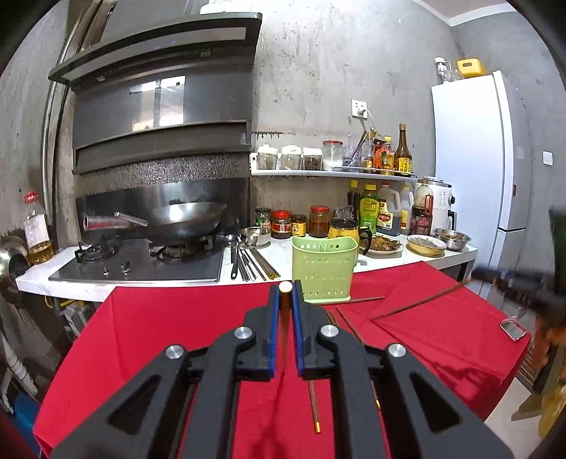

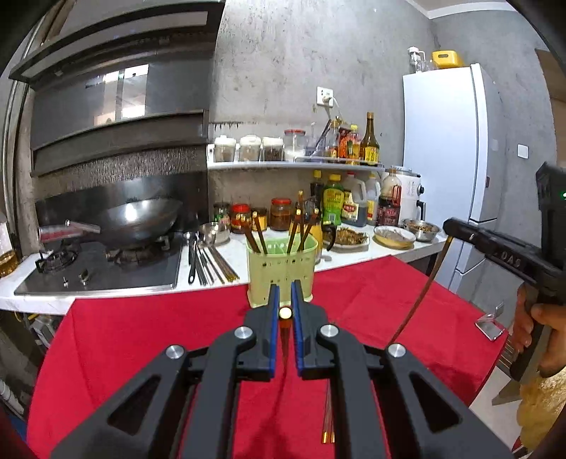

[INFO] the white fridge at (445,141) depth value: 0.79 metres
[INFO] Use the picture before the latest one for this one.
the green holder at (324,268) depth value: 0.45 metres
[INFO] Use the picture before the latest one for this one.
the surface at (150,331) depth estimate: 0.34 metres
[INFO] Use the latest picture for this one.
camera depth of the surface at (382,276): 0.56 metres
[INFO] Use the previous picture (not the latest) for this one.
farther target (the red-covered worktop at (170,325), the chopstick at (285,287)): the red-covered worktop
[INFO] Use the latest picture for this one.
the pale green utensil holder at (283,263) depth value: 0.41 metres
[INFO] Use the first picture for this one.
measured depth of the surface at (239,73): 0.68 metres
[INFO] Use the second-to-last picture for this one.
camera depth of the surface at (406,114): 0.91 metres
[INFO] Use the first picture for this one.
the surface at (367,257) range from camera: 0.72 metres
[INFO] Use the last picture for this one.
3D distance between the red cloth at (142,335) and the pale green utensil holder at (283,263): 0.32 metres
